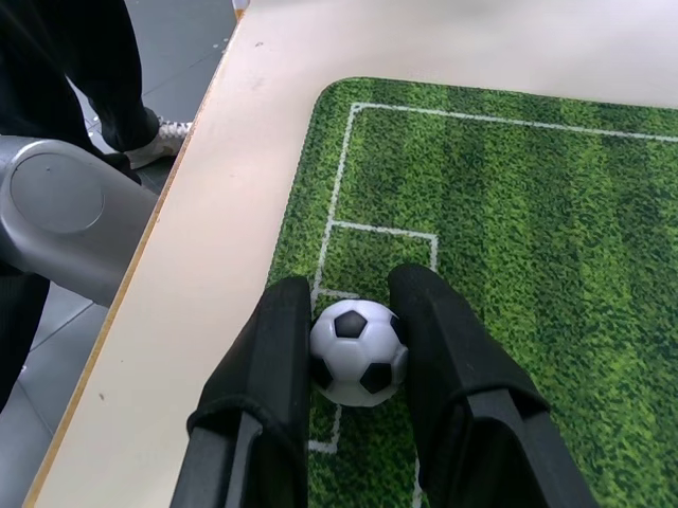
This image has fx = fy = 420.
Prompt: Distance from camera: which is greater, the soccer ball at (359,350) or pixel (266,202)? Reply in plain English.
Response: The more distant is pixel (266,202).

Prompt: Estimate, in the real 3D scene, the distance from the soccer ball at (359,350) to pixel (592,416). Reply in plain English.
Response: 60 millimeters

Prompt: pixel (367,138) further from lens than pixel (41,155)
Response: no

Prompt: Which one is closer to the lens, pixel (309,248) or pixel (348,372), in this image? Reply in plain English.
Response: Pixel (348,372) is nearer the lens.

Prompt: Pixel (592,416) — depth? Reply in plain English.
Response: Around 94 millimeters.

